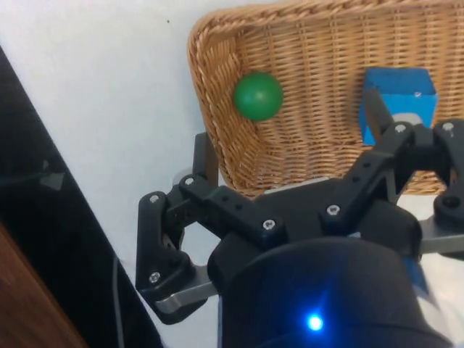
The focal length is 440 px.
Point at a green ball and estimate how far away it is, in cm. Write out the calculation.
Pixel: (258, 94)
Edge pixels: (233, 96), (283, 96)
Apparent size = 283 - 233 = 50 px
Actual size ≈ 4.5 cm
Depth = focal length · actual size / apparent size = 440 · 4.5 / 50 = 39.6 cm
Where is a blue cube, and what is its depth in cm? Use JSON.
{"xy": [407, 90], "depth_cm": 35.5}
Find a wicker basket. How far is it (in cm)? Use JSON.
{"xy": [317, 45], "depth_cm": 38.7}
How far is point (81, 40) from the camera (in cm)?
43.6
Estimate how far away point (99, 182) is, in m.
0.553
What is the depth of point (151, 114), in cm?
47.7
